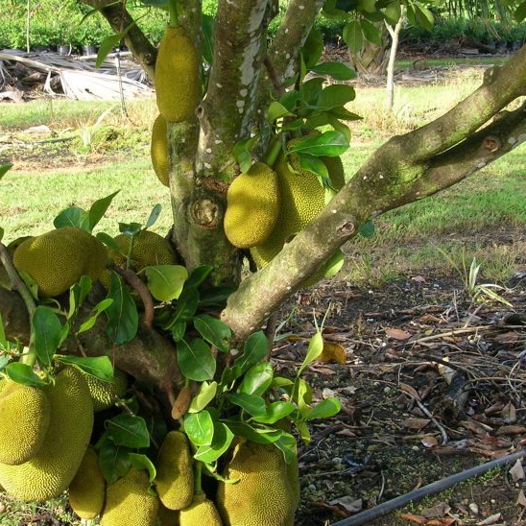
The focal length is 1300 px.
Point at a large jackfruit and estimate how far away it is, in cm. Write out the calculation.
Pixel: (55, 442)
Edge pixels: (27, 499), (85, 380)
Apparent size = √((85 − 27)² + (499 − 380)²) = 132 px
Physical size ≈ 36.7 cm
Distance = focal length × physical size / apparent size = 1300 × 36.7 / 132 = 361.4 cm
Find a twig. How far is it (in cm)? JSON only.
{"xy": [9, 268], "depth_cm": 363.8}
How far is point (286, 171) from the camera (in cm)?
375.7
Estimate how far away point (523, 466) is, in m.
4.514
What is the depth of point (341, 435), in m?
4.749
